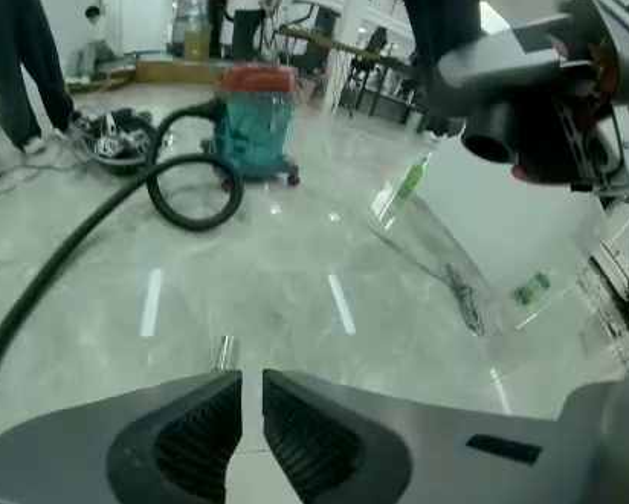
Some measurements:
- depth excess of pixel (464, 260) over pixel (275, 333) (centimeters): 52
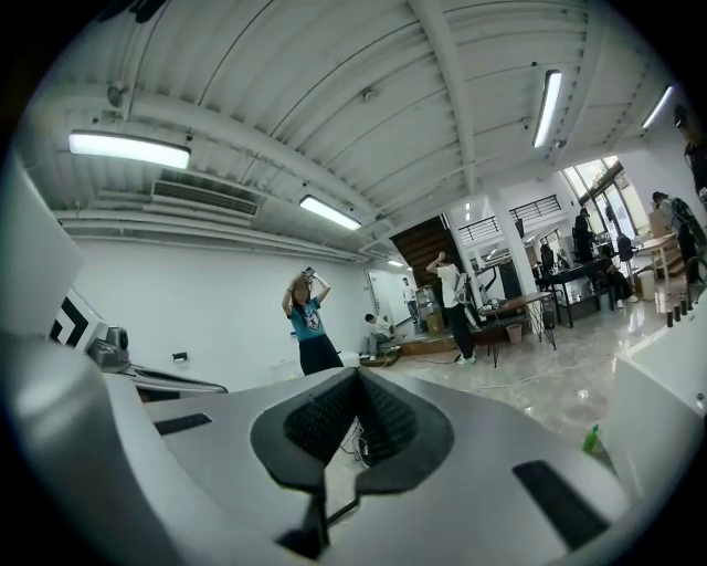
- depth excess of pixel (398, 365) over pixel (449, 316) (centimeters): 60
